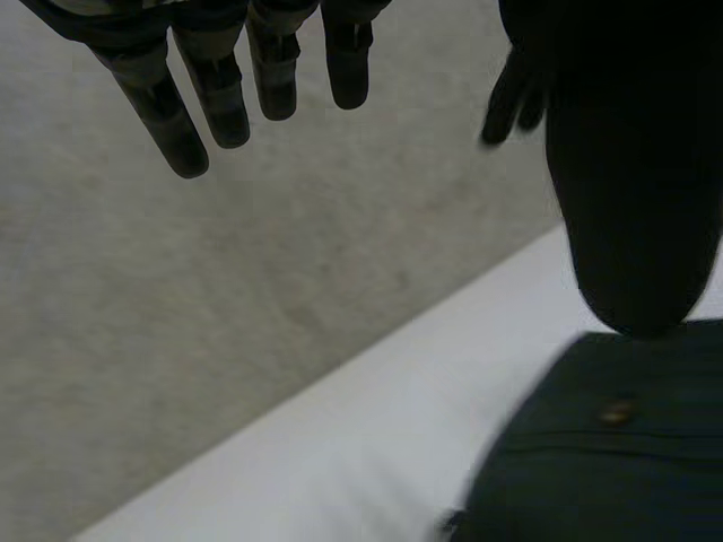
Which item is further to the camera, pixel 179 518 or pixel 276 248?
pixel 276 248

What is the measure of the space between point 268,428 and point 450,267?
410mm

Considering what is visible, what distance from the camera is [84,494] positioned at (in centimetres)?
58.5

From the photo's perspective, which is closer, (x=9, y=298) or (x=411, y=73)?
(x=9, y=298)

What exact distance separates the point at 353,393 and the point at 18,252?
467 millimetres

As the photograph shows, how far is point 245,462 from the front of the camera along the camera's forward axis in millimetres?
550

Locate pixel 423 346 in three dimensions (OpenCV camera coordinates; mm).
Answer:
(85, 100, 622)

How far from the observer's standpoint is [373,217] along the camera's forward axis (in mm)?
744

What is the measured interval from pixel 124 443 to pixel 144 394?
6.9cm

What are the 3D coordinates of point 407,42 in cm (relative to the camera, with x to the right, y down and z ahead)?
(7.8, -40.9, 77.4)

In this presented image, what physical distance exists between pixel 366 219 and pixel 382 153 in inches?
4.68

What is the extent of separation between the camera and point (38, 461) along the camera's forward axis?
56.8cm

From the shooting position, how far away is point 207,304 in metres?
0.645

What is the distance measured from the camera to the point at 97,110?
598 mm

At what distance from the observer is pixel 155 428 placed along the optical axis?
24.32 inches

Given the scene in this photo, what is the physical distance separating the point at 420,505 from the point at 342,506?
79mm

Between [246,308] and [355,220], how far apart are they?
0.735ft

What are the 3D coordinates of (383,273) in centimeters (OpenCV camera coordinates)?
(3.5, -0.2, 74.8)

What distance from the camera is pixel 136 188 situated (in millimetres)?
613

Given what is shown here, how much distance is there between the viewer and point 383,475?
387 mm
